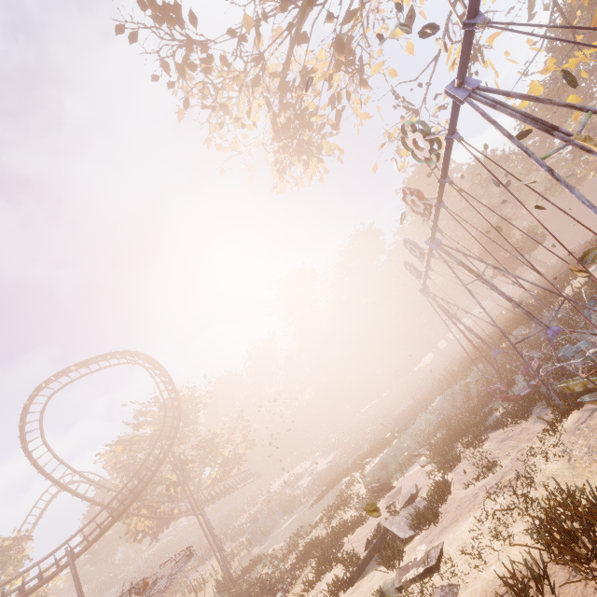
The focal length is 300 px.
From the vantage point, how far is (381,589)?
24.8 feet

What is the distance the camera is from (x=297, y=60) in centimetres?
1805

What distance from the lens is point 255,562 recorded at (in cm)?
2173

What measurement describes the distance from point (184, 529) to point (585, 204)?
296 feet

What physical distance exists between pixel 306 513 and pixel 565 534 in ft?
87.9

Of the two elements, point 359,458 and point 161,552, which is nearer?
point 359,458

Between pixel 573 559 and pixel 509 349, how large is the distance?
18577 millimetres

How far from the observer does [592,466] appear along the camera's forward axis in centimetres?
619

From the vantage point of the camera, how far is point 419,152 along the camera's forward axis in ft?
23.6

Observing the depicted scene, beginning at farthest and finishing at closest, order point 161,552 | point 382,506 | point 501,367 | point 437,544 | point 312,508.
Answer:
point 161,552
point 312,508
point 501,367
point 382,506
point 437,544

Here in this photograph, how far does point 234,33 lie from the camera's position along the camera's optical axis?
13.6 meters

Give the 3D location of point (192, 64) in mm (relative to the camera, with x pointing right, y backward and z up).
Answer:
(-5320, -15000, 11742)

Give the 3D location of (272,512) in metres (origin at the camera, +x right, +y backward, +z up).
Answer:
(-3.34, -38.84, -27.86)

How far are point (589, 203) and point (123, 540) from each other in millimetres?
81712

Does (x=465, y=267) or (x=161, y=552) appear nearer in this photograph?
(x=465, y=267)

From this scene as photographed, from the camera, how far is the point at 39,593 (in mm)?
32062

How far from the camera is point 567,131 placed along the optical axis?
4.30m

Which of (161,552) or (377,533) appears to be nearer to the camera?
(377,533)

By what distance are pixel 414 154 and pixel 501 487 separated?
28.2 ft

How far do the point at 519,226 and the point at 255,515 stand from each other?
72.3 meters

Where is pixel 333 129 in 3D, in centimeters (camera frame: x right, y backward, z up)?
(258, -2203, 1250)

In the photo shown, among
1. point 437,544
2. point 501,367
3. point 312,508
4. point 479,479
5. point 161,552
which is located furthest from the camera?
point 161,552

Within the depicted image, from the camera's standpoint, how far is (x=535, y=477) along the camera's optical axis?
22.4 ft
